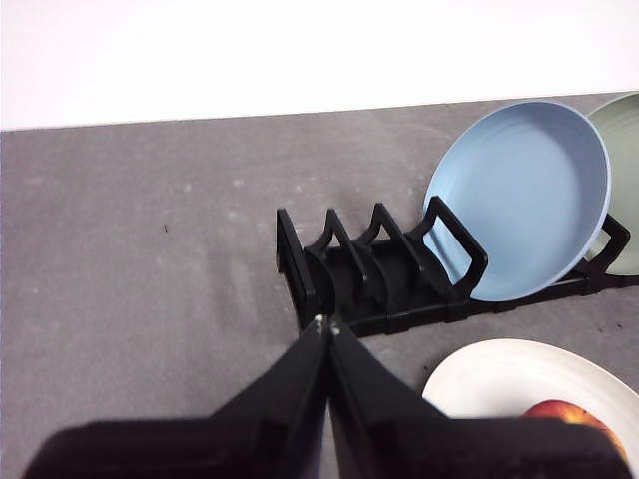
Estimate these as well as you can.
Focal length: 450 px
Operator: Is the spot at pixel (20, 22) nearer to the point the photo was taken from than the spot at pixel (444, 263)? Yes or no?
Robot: No
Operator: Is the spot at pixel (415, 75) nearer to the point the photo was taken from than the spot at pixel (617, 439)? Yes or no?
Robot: No
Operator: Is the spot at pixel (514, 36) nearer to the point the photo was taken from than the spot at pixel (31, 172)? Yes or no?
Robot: No
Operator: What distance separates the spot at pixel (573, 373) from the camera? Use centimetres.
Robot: 38.6 cm
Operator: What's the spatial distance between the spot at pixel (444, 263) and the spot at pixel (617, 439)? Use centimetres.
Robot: 21.8 cm
